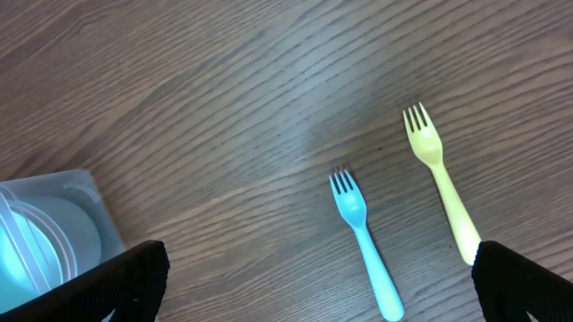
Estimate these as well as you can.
Please report the distance between the fingertips and the fork near (348, 196). (Unit: centimetres)

20.3 centimetres

